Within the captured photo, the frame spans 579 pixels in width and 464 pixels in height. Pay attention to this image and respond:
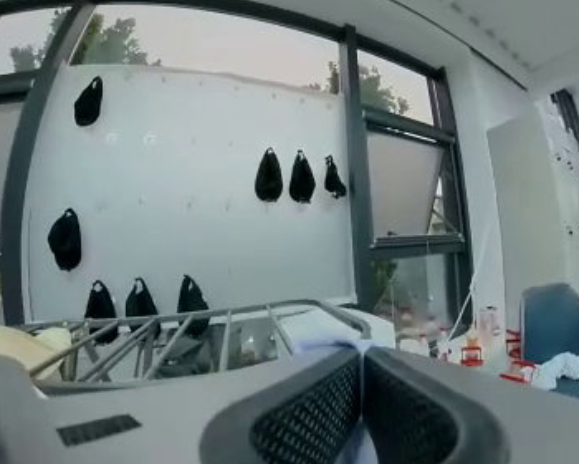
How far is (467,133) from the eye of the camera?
1440mm

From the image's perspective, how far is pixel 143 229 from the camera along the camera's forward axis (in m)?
1.111

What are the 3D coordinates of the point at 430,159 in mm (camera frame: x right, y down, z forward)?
(997, -529, 1563)

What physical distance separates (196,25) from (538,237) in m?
2.360

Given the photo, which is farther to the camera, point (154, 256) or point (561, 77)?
point (561, 77)

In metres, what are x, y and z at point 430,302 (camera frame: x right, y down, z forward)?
(0.988, 0.524, 1.569)

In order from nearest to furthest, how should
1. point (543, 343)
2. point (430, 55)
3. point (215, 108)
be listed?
point (543, 343), point (215, 108), point (430, 55)

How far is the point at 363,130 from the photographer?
132.7 centimetres

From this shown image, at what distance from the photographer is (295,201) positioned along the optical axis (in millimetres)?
1291

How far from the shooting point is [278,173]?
4.002 feet

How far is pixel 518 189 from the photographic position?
1.077 m

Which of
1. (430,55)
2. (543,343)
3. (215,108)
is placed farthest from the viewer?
(430,55)

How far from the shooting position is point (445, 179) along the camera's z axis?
1.589m

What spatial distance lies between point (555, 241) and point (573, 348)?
600mm

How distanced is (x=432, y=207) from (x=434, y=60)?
1.259m

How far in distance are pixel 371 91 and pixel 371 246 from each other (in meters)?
1.092

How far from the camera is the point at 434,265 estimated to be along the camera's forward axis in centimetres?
159.9

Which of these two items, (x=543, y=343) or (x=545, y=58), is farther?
(x=545, y=58)

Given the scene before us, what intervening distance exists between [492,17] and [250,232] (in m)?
2.443

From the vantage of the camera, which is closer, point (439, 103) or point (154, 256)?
point (154, 256)

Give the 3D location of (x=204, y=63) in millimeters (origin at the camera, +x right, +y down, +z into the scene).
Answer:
(-510, -894, 1248)

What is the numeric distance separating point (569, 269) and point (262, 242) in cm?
166.7

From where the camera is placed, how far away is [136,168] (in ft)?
3.679
